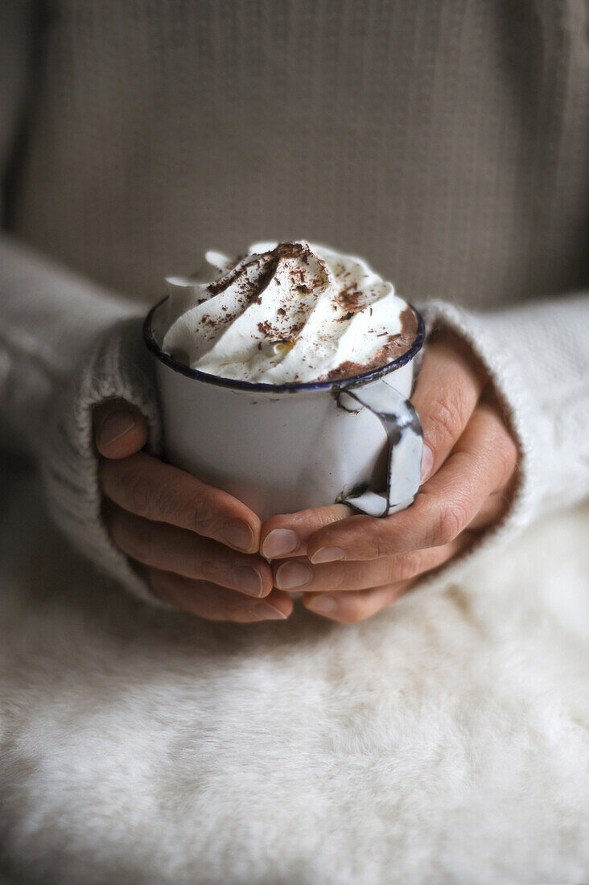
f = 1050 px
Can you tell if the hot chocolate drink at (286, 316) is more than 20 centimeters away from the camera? yes
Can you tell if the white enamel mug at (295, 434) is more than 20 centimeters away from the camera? yes
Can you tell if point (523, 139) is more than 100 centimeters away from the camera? no
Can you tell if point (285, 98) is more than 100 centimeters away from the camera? no
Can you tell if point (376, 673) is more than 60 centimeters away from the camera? no
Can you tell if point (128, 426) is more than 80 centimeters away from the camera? no
